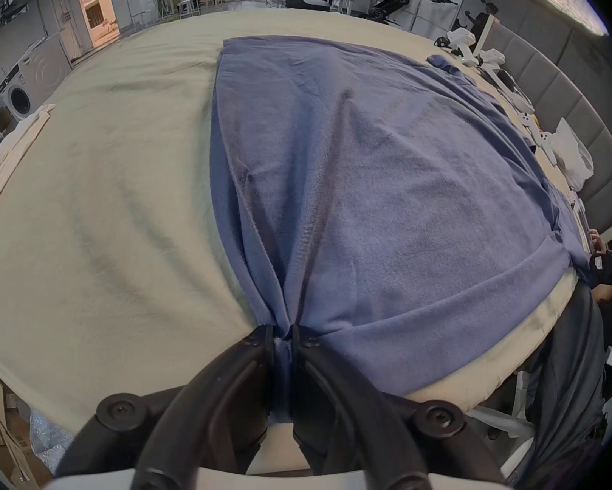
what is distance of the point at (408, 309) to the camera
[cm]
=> 11.1 cm
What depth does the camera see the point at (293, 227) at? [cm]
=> 12.1 cm
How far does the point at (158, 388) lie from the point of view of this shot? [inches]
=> 3.1 in
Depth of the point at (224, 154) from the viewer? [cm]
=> 13.2 cm
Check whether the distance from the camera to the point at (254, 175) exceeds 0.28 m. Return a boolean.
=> False
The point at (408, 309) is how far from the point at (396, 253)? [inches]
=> 1.3 in
